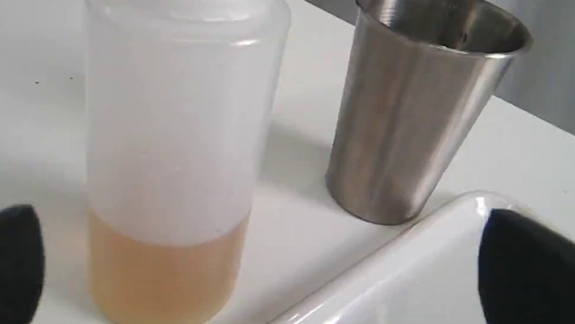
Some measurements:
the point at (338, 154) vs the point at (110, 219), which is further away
point at (338, 154)

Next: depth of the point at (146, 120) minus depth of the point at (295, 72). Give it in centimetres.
-29.7

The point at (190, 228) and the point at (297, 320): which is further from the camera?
point at (297, 320)

